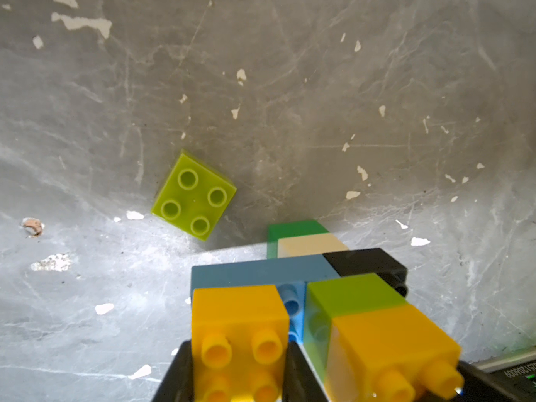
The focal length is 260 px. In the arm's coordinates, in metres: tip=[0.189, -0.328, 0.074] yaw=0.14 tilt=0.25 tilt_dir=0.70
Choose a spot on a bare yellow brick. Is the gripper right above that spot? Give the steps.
Bare yellow brick: at (238, 314)
Where the gripper would land: (233, 358)
Gap right in the image ~ 0.001 m
Gap up in the image ~ 0.021 m
Image right, in the arm's axes = (cos(yaw), sin(yaw)) = (cos(0.14), sin(0.14)) = (0.990, 0.140)
Image up, in the arm's axes = (-sin(yaw), cos(yaw)) = (-0.140, 0.990)
Move = gap right * image right + gap up * image up = 0.001 * (0.990, 0.140) + 0.021 * (-0.140, 0.990) = (-0.002, 0.021) m
Goal = tip + move = (0.189, -0.328) + (-0.002, 0.021) = (0.187, -0.307) m
Distance to move = sqrt((-0.002)**2 + 0.021**2) = 0.021 m
Lined up (within 0.02 m)? 0.021 >= 0.02, so no
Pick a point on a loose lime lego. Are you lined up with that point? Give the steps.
Loose lime lego: at (194, 196)
Where the gripper would land: (233, 358)
Gap right in the image ~ -0.009 m
Gap up in the image ~ 0.045 m
Image right, in the arm's axes = (cos(yaw), sin(yaw)) = (cos(0.14), sin(0.14)) = (0.990, 0.140)
Image up, in the arm's axes = (-sin(yaw), cos(yaw)) = (-0.140, 0.990)
Move = gap right * image right + gap up * image up = -0.009 * (0.990, 0.140) + 0.045 * (-0.140, 0.990) = (-0.015, 0.043) m
Goal = tip + move = (0.189, -0.328) + (-0.015, 0.043) = (0.174, -0.285) m
Distance to move = sqrt((-0.015)**2 + 0.043**2) = 0.046 m
Lined up (within 0.02 m)? 0.046 >= 0.02, so no
